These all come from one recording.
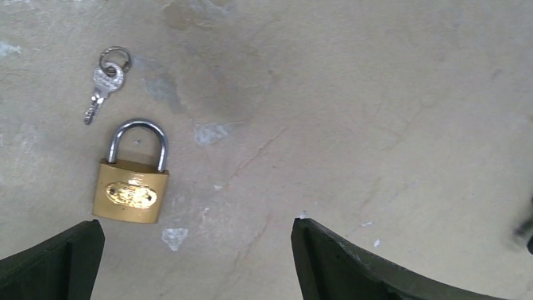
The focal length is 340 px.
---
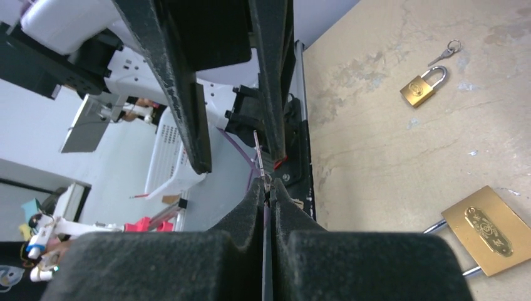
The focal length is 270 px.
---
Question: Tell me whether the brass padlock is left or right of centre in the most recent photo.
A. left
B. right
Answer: B. right

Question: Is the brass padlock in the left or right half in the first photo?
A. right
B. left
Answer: B. left

